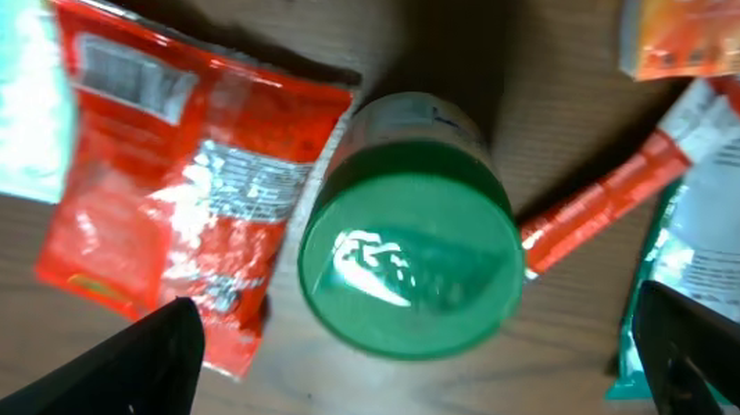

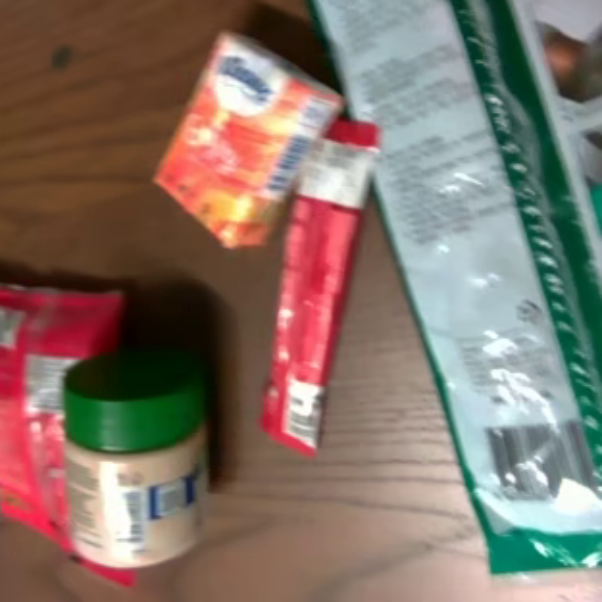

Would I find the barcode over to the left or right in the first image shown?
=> left
